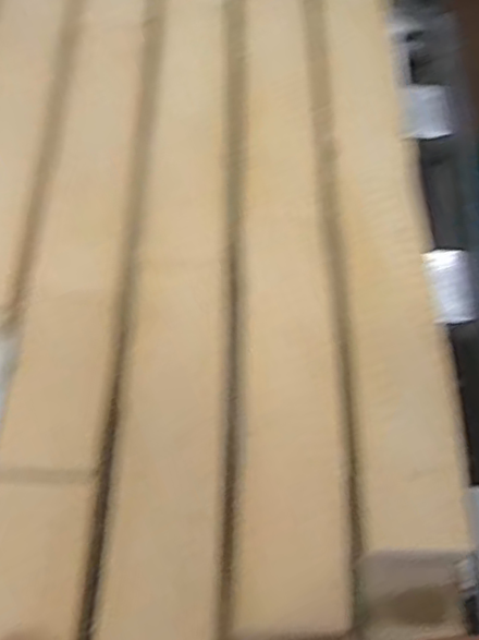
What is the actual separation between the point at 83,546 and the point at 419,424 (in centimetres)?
25.9

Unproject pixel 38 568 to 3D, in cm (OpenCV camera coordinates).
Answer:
(-13.1, 16.2, 47.8)

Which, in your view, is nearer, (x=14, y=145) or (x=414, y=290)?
(x=414, y=290)

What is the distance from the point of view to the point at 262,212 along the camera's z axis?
2.114ft

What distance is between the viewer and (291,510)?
513mm

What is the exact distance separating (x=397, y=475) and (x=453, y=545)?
0.200 feet

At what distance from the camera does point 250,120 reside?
70.1 centimetres

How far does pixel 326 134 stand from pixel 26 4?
1.195 feet

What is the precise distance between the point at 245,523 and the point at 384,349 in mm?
174

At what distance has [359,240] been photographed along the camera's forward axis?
0.62 m

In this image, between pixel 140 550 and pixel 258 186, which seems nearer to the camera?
pixel 140 550

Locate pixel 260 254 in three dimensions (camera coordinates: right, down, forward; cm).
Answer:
(1.9, -5.7, 61.9)

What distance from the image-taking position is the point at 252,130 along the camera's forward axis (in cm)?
69.5

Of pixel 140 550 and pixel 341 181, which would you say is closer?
pixel 140 550

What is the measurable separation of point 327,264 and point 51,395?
0.25m

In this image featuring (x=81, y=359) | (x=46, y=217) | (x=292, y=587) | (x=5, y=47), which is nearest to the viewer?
(x=292, y=587)

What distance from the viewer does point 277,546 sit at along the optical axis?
502mm

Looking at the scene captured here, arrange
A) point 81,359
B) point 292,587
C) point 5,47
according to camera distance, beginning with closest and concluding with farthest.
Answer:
point 292,587 → point 81,359 → point 5,47

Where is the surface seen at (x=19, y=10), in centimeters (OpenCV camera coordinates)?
(-23.7, -33.4, 77.3)

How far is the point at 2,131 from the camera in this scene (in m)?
0.69

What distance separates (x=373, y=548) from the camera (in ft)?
1.63

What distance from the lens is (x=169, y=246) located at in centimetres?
62.0

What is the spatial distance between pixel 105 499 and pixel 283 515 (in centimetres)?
12.8
